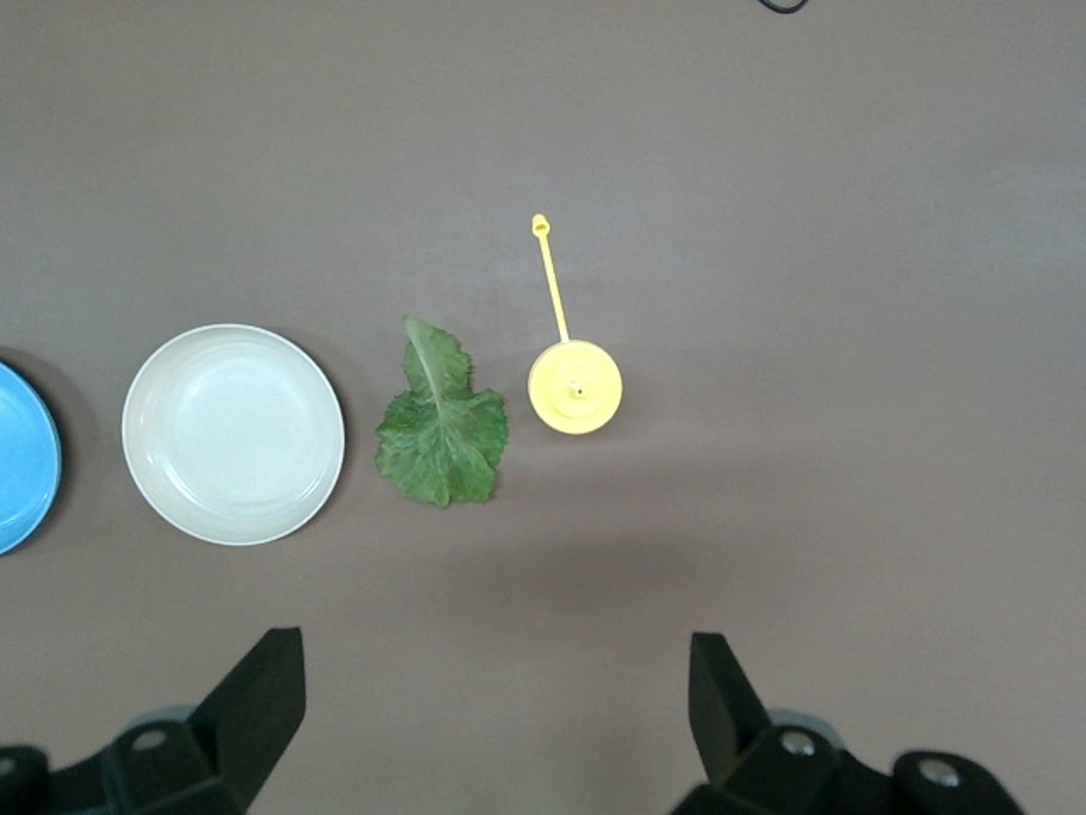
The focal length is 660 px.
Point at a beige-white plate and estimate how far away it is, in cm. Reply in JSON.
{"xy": [235, 433], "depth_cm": 59.7}
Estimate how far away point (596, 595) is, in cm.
61.8
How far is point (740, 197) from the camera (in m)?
0.58
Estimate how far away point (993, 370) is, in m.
0.60
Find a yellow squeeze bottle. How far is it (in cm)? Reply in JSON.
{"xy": [577, 384], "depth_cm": 43.9}
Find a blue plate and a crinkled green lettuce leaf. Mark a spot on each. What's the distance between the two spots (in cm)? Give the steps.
Blue plate: at (19, 457), depth ≈ 59.4 cm
Crinkled green lettuce leaf: at (443, 433), depth ≈ 58.5 cm
Gap across the image ≈ 39.1 cm
Depth gap = 59.4 − 58.5 = 0.9 cm
Straight-line distance = √(gap across the image² + depth gap²) = √(39.1² + 0.9²) = 39.1 cm
